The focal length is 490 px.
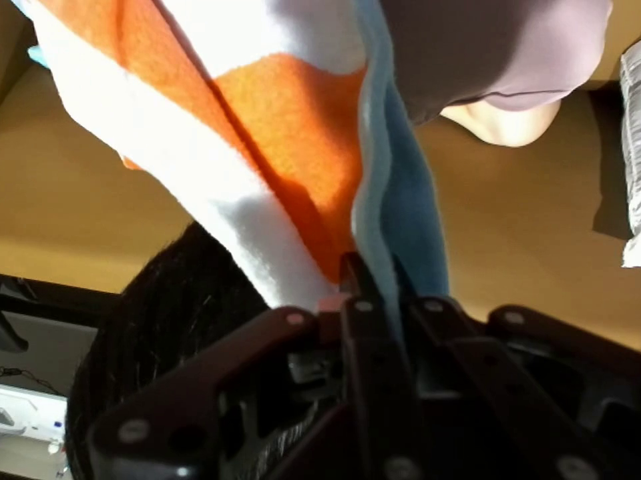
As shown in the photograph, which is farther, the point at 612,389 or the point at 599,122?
the point at 599,122

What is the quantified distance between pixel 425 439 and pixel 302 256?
0.332ft

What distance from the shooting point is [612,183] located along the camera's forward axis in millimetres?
832

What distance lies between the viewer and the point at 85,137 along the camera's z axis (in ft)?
2.87

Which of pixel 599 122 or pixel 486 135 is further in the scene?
pixel 599 122

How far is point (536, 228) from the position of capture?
31.32 inches

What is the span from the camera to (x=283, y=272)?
0.558 feet

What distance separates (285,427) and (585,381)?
0.220 feet

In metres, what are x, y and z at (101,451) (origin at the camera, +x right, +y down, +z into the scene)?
(-0.035, 0.034, 0.077)

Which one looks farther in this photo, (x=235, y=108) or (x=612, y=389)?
(x=235, y=108)

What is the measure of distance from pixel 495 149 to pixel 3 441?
2.51 m

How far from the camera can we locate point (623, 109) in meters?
0.88

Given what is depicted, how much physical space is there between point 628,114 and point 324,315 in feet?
2.67

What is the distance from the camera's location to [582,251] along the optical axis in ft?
2.60

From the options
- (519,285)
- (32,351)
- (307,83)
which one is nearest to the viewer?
(307,83)

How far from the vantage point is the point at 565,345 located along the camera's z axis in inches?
4.53

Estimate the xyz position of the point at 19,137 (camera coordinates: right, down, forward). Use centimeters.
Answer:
(-56.0, -19.2, 87.3)

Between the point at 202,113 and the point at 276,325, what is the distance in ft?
0.29

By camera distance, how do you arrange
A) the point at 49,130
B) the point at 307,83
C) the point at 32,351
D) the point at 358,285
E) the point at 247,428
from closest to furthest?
the point at 247,428 < the point at 358,285 < the point at 307,83 < the point at 49,130 < the point at 32,351

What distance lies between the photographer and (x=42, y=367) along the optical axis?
208.1 cm

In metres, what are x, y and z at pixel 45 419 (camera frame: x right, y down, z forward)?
(-1.160, 0.756, 1.984)

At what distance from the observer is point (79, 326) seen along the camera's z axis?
7.015ft

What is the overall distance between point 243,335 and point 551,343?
0.231 feet
